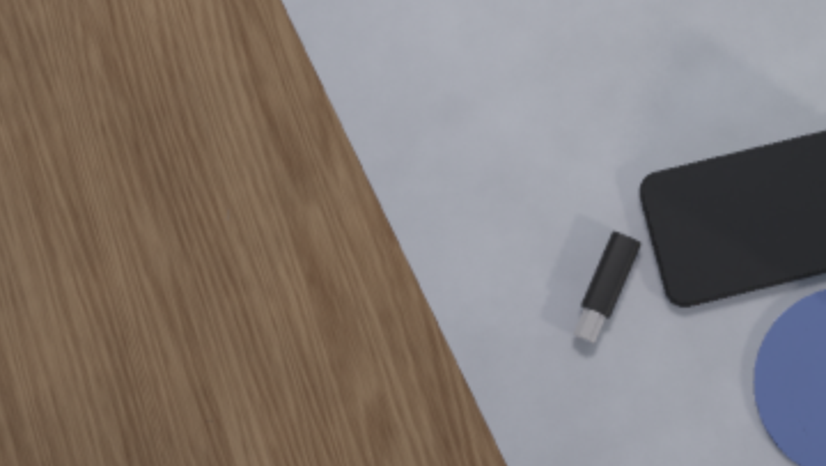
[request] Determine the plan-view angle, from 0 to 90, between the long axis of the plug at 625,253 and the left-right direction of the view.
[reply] 66°
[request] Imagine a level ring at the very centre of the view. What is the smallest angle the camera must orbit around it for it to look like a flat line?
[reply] 79°
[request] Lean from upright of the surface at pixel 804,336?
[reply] 90°
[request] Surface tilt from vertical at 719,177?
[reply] 90°
